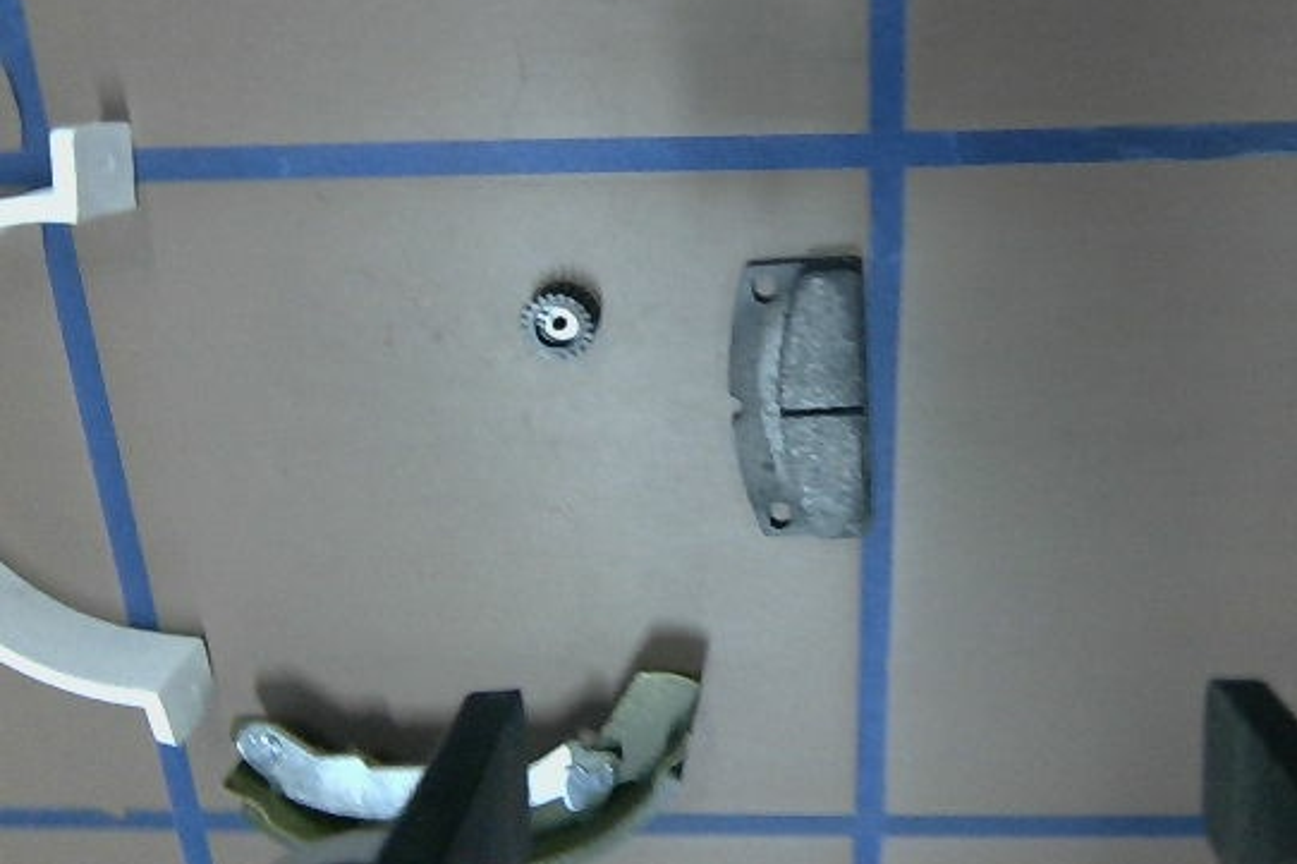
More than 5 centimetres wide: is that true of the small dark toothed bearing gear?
no

